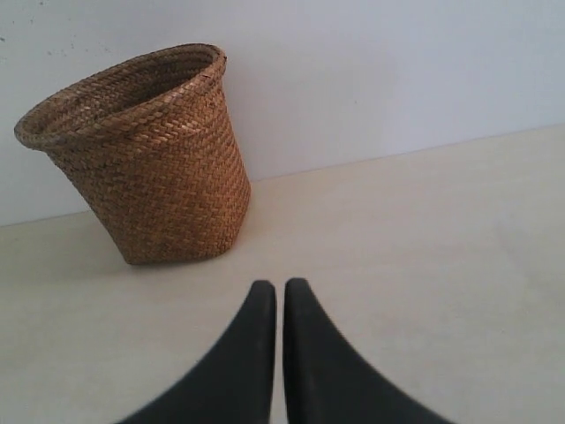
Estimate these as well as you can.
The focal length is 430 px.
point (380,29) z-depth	0.611 m
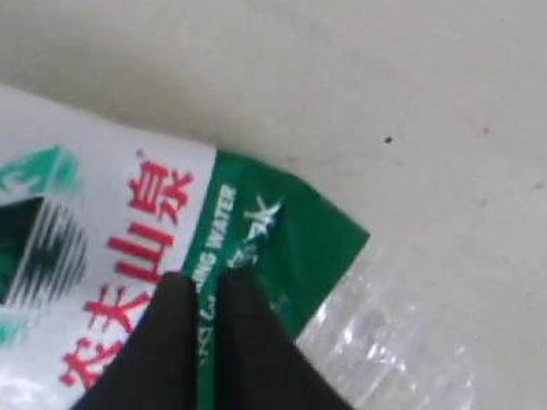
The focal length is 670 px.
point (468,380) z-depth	0.187 m
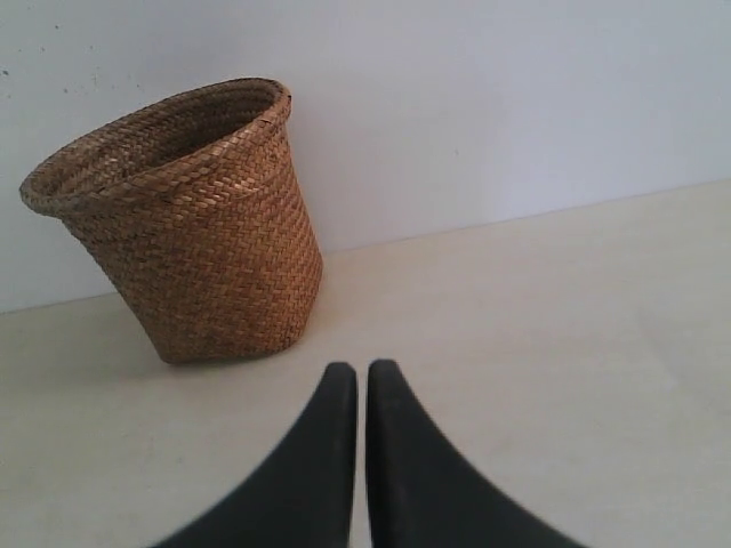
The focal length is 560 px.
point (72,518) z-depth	0.483 m
